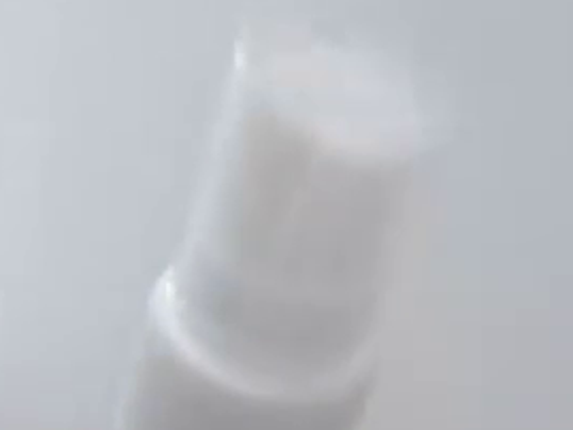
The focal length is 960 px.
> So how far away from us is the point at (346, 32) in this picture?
50.6 centimeters from the camera.
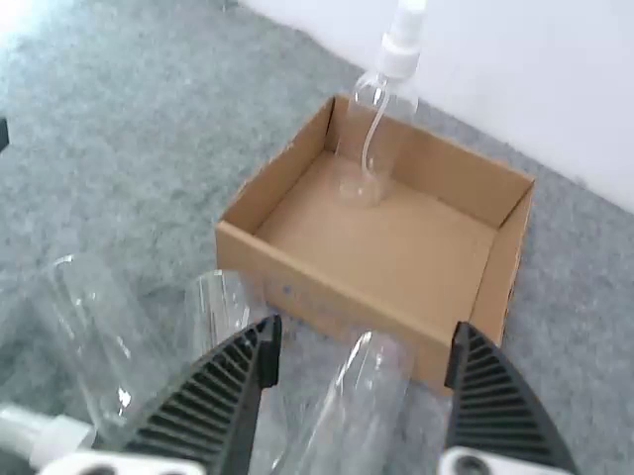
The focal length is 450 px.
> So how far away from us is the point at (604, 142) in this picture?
41.9 centimeters from the camera.
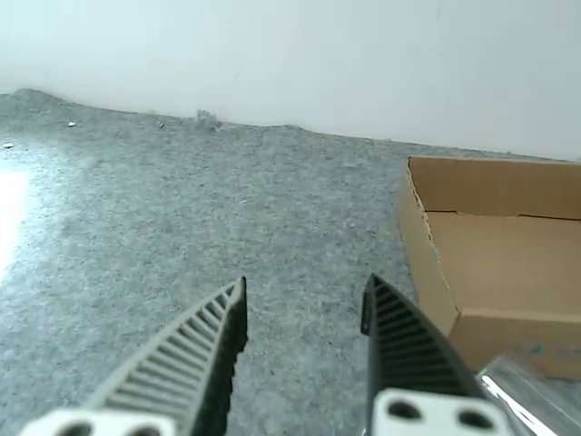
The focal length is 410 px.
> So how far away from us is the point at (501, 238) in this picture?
40.9 centimeters from the camera.
